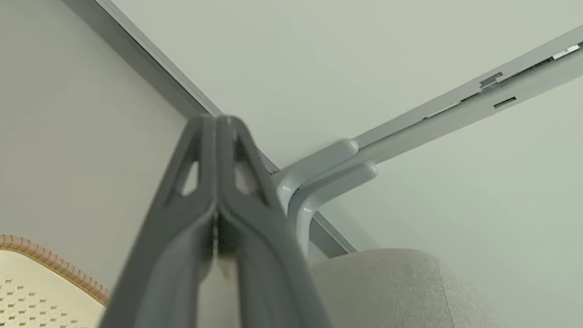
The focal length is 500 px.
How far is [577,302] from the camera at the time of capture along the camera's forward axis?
124.8cm

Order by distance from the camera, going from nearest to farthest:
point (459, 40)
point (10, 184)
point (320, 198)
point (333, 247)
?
1. point (10, 184)
2. point (459, 40)
3. point (320, 198)
4. point (333, 247)

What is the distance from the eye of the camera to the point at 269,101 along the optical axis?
2.922ft

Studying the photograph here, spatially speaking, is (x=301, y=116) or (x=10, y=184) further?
(x=301, y=116)

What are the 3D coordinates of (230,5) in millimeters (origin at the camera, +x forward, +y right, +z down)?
(762, -91, -248)

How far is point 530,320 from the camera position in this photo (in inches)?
51.31

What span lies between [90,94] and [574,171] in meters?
0.85

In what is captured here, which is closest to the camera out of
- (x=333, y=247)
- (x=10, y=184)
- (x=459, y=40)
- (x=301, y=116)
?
(x=10, y=184)

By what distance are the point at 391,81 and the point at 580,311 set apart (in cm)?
77.6

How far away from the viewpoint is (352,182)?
39.50 inches

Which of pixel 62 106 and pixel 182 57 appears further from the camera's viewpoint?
pixel 182 57

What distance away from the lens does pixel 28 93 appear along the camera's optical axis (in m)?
0.65

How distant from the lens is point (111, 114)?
773 mm

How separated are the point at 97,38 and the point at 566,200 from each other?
2.975ft

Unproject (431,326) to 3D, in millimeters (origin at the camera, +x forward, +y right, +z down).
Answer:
(658, 163, 191)

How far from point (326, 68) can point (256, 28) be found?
0.14m

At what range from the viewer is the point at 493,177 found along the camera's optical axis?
1.00 meters

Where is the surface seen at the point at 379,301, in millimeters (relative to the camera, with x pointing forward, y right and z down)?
(698, 111, 175)

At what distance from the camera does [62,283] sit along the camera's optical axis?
432mm

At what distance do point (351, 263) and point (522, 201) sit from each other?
0.44 meters

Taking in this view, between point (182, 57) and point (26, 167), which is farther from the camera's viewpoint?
point (182, 57)

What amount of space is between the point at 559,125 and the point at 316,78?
41.0 centimetres

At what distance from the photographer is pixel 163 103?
0.90 metres
